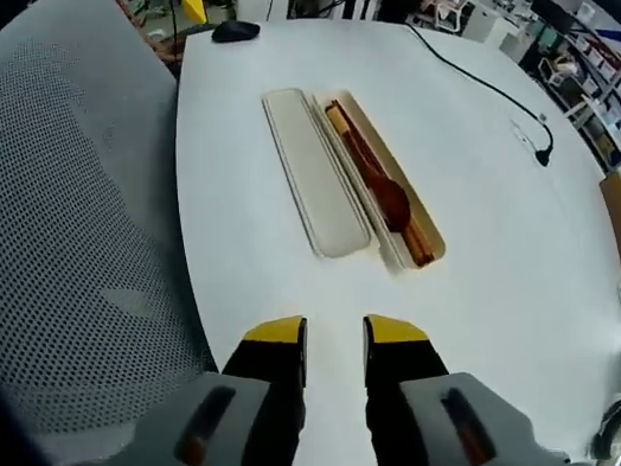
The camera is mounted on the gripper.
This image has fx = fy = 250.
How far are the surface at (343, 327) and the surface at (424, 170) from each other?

I get 20.5 cm.

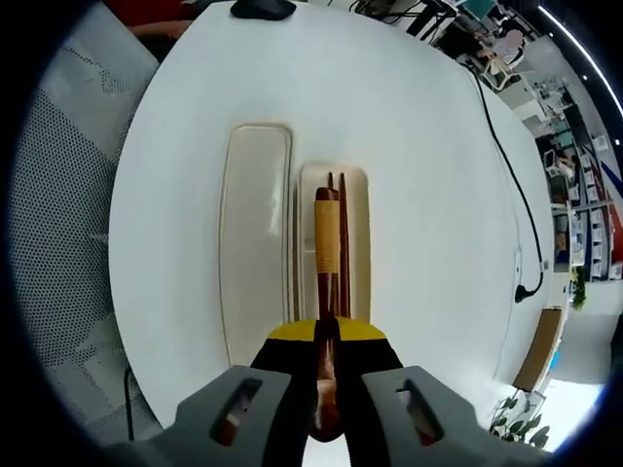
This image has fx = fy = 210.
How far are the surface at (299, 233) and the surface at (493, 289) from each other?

I get 30.2 cm.

